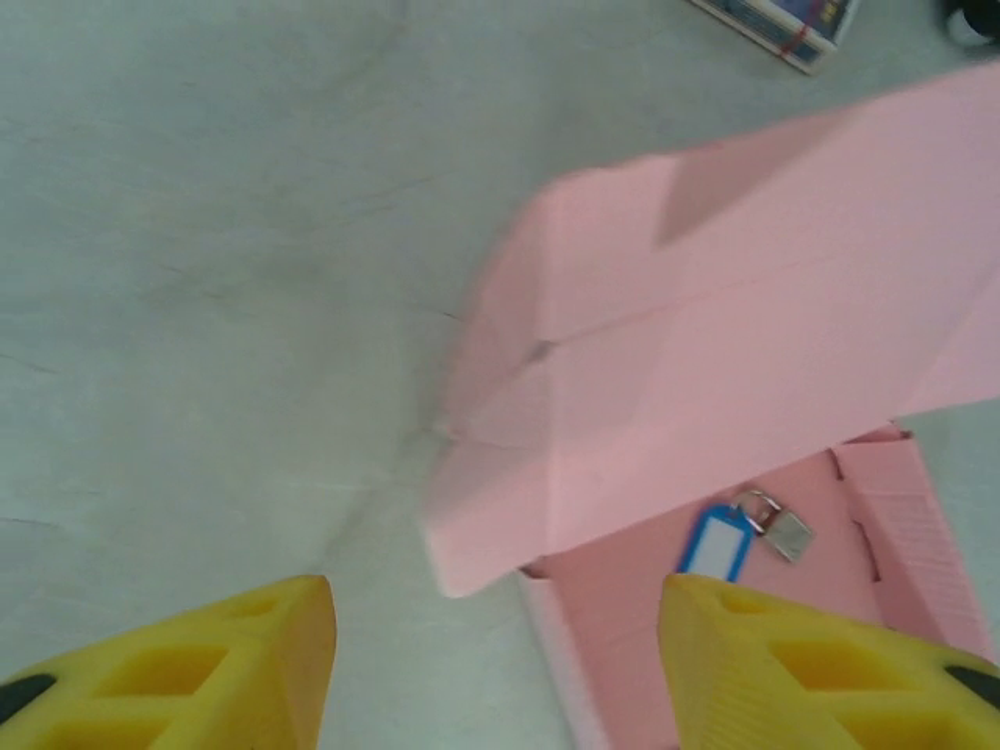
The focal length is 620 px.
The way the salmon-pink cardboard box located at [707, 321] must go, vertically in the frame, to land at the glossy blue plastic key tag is down.
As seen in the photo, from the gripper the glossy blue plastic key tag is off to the right.
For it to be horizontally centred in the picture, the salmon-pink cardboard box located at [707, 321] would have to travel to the left.
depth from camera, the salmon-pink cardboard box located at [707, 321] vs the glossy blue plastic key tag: closer
